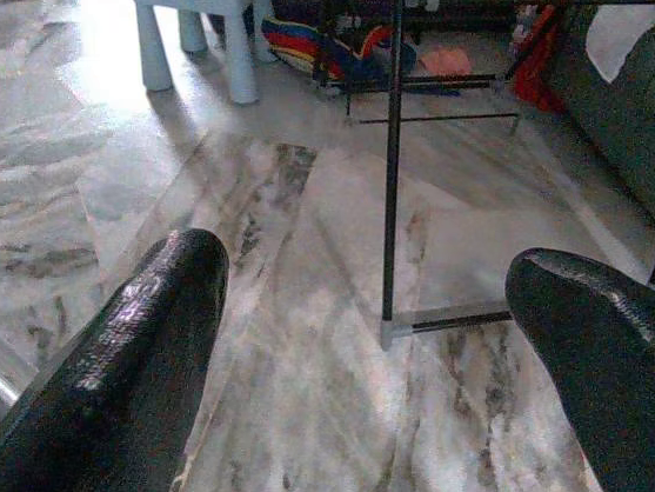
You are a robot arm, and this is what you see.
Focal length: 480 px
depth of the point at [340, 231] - 999 millimetres
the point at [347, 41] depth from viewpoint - 1243 millimetres
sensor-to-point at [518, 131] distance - 1223 millimetres
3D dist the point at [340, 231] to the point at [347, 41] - 560 millimetres
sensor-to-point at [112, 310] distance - 70 millimetres
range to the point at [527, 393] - 791 millimetres
